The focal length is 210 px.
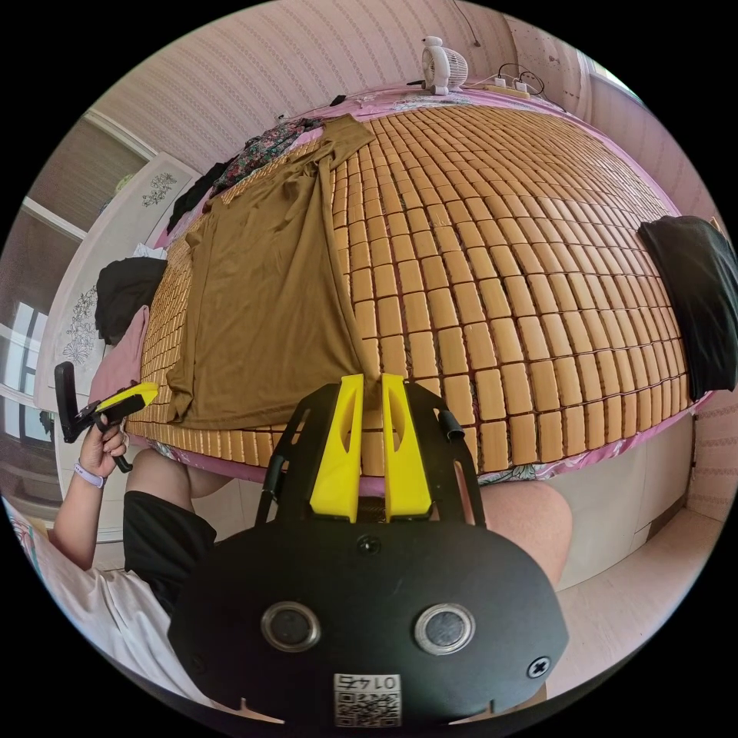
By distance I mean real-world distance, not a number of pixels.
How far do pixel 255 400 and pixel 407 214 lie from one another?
1.043 feet

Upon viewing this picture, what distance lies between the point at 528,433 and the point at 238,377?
350mm

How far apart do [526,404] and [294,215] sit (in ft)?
1.47

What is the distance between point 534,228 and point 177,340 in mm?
673

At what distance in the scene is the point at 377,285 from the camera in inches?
9.05

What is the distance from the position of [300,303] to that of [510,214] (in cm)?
29.8

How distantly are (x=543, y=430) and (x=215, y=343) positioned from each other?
0.46 metres

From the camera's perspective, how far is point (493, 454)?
16.3cm

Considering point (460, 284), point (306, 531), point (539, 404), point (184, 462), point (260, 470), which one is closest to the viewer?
point (306, 531)

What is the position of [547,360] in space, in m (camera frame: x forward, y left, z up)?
(0.159, -0.164, 0.014)

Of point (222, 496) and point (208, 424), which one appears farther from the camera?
point (222, 496)

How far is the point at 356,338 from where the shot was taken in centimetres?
21.9

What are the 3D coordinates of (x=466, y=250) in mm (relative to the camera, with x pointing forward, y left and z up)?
(207, -109, 141)

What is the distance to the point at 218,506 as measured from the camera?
1.00m

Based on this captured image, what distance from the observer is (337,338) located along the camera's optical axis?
0.752 ft

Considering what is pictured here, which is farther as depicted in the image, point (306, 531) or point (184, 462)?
point (184, 462)

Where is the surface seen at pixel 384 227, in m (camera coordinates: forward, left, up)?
(0.247, -0.019, 0.197)

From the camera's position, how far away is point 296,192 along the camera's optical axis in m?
0.34

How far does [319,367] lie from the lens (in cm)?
23.0

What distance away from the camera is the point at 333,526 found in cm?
4.8

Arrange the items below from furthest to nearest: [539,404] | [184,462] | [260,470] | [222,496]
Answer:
[222,496] → [184,462] → [260,470] → [539,404]

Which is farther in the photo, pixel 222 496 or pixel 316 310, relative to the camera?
pixel 222 496

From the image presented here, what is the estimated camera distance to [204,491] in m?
0.50
